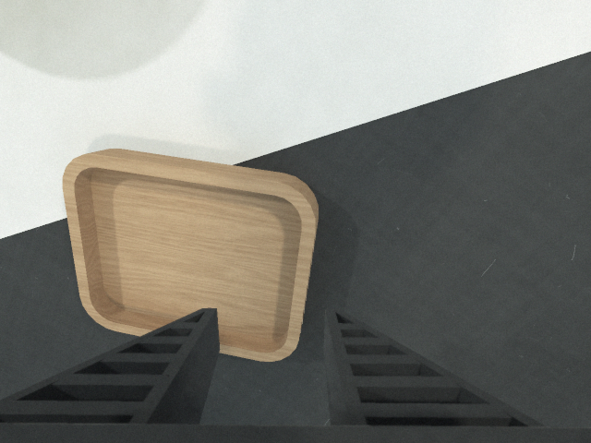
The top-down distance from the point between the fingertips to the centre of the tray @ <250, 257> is 6.6 centimeters.
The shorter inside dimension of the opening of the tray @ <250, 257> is 9.8 centimeters.
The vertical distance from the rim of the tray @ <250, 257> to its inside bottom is 1.2 centimeters.
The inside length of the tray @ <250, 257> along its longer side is 12.2 centimeters.
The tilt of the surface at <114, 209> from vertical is 90 deg.
